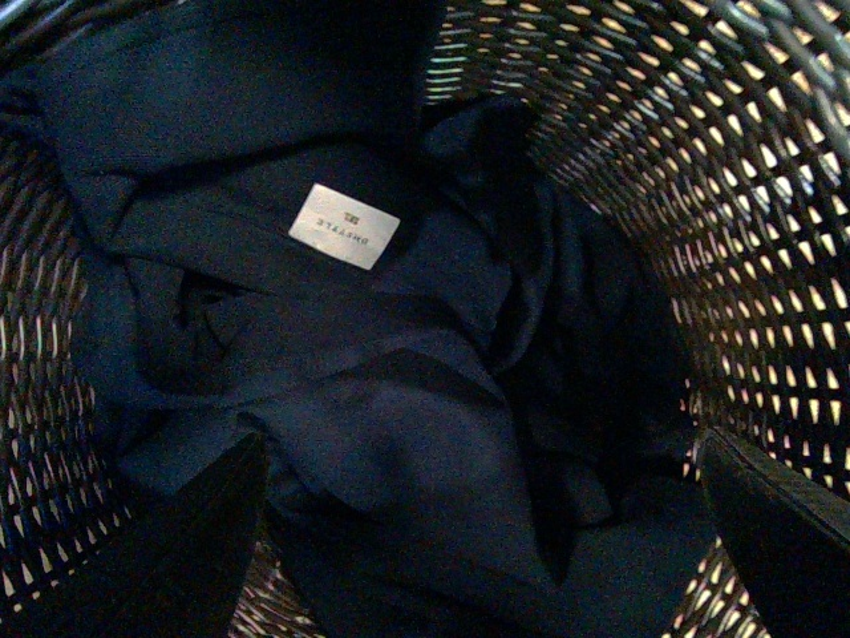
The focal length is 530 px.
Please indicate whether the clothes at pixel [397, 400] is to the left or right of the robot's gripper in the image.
Left.

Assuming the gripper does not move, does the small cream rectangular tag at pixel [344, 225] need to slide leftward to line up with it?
No.

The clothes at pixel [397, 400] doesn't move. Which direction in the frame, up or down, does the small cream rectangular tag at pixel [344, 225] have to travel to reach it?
Down.

